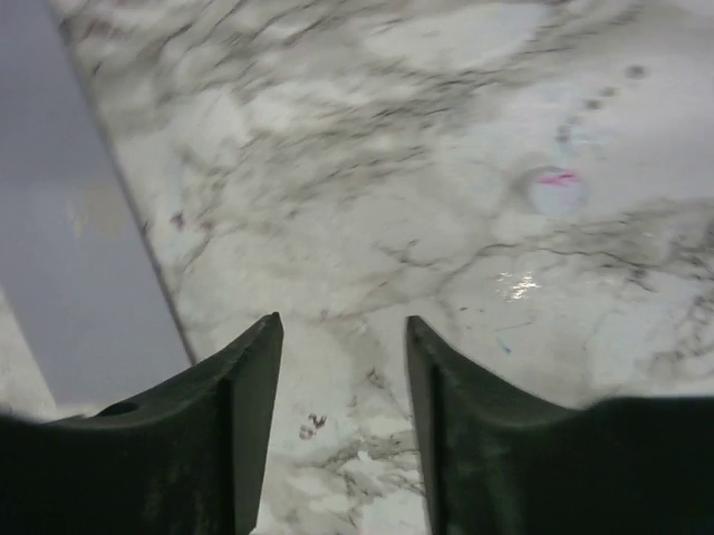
**Who's farther from the camera here, pixel column 377, row 394 or pixel column 489, row 215?**
pixel column 377, row 394

**Is it pixel column 550, row 109 or pixel column 75, row 93 that's farther from the camera?**
pixel column 75, row 93

**Who is nearer to the camera, pixel column 688, row 330 or pixel column 105, row 233?**
pixel column 688, row 330

**Find the distance between pixel column 500, row 369 and the camera.**
22.5cm

